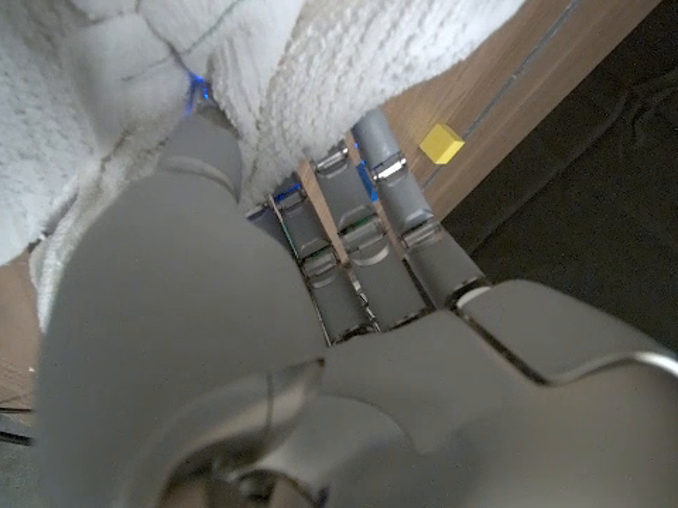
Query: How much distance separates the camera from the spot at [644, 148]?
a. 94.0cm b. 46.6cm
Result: b.
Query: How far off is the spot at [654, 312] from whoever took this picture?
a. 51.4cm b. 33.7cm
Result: a.
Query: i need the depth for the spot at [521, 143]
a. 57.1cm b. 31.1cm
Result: a.
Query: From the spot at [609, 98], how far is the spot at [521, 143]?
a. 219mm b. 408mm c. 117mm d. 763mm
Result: c.
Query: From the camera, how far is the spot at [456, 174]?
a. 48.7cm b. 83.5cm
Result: a.
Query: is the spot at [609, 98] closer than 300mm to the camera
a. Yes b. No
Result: b.
